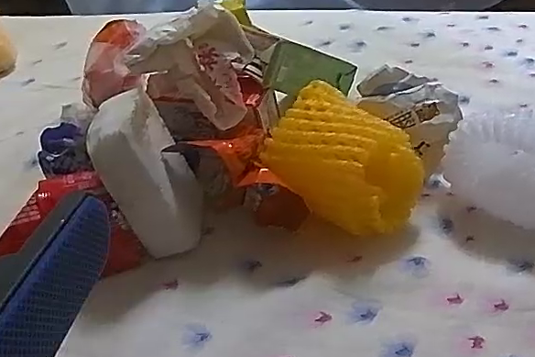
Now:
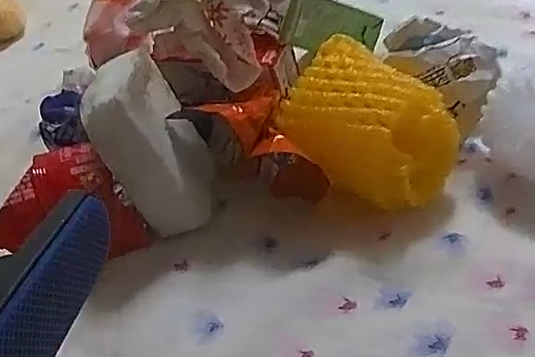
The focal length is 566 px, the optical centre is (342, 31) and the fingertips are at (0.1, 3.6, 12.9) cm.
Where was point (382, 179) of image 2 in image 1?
[355, 209]
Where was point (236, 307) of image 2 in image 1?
[223, 320]
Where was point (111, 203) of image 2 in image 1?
[110, 215]
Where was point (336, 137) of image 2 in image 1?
[314, 171]
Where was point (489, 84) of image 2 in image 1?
[451, 127]
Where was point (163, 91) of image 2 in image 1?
[159, 127]
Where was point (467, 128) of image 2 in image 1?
[431, 165]
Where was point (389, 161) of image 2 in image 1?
[361, 193]
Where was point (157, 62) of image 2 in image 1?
[153, 101]
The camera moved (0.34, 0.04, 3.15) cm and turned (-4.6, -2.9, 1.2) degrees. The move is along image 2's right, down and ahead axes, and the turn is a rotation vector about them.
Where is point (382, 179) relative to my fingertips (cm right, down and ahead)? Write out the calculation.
Match in image 1: (355, 209)
Lens distortion: too large to triangulate
Depth by eye ≈ 21.9 cm
Right of the camera ≈ 1.6 cm
Down from the camera ≈ 5.9 cm
Offset = (right, down, depth) − fingertips = (1.6, 5.9, 21.9) − (0.1, 3.6, 12.9) = (1.5, 2.3, 9.0) cm
Would the fingertips close on that exact spot? no
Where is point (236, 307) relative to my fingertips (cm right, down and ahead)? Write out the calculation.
Match in image 1: (223, 320)
Lens distortion: too large to triangulate
Depth by eye ≈ 20.2 cm
Right of the camera ≈ -4.2 cm
Down from the camera ≈ 10.9 cm
Offset = (right, down, depth) − fingertips = (-4.2, 10.9, 20.2) − (0.1, 3.6, 12.9) = (-4.3, 7.3, 7.3) cm
Would the fingertips close on that exact spot? no
